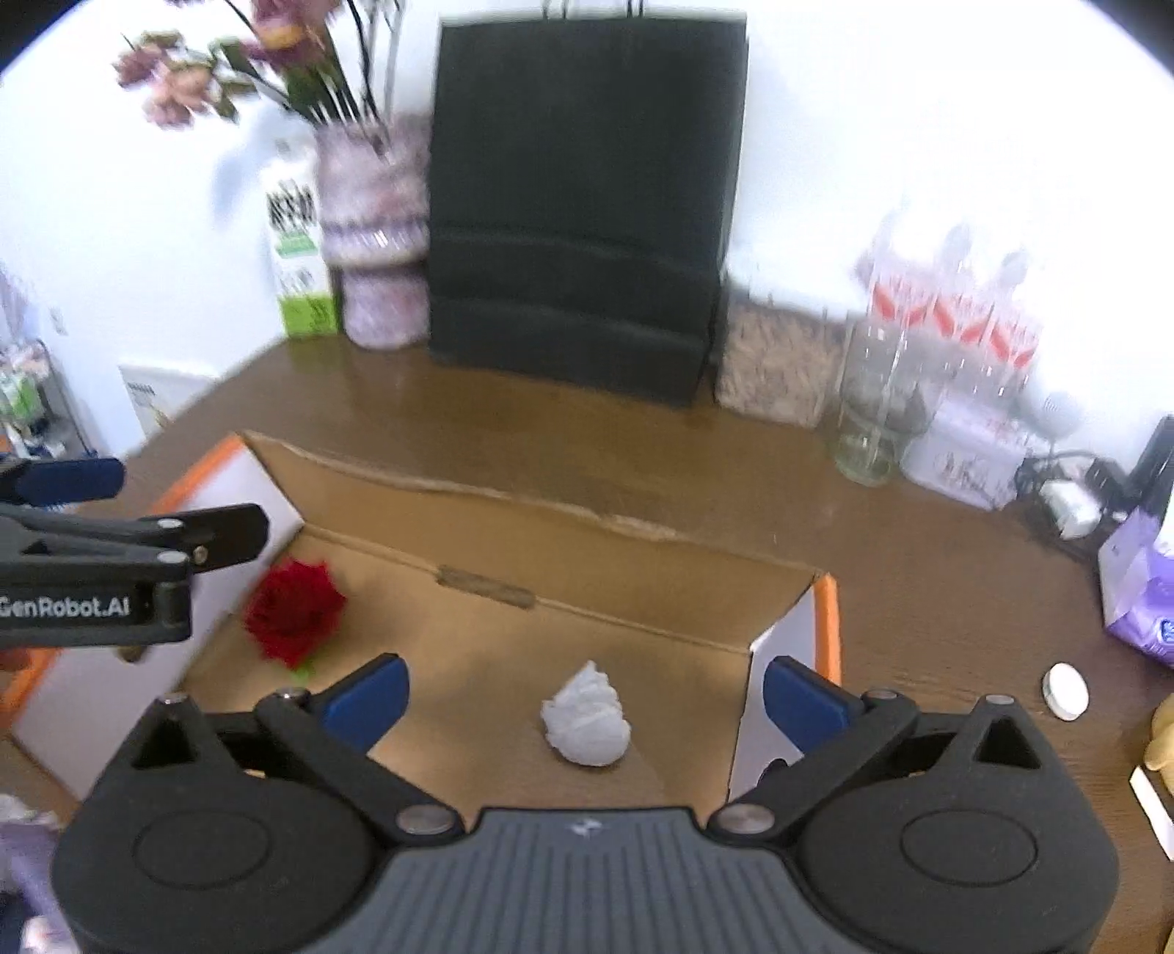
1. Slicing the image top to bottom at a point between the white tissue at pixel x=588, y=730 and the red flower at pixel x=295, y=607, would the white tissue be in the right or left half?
right
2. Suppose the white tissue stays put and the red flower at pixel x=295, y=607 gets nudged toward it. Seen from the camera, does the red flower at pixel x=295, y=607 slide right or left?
right
